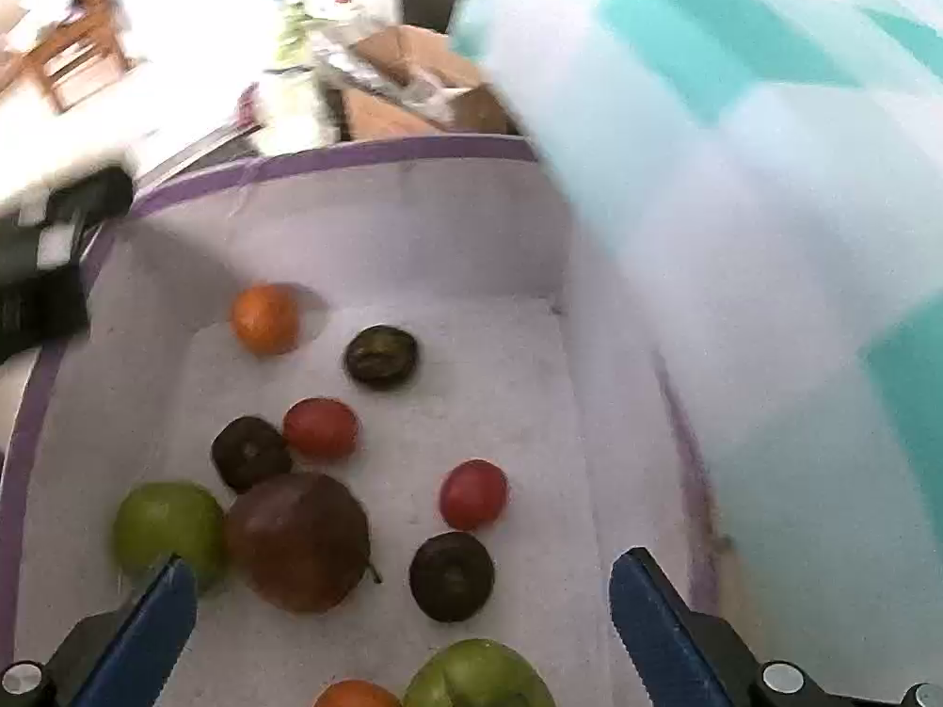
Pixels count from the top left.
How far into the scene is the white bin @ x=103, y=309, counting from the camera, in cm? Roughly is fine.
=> Around 28 cm.
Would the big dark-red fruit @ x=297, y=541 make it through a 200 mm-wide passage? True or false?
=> True
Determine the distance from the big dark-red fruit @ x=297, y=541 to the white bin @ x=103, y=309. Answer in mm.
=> They're about 162 mm apart.
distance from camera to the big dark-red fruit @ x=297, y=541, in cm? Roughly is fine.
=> I'd say 24 cm.
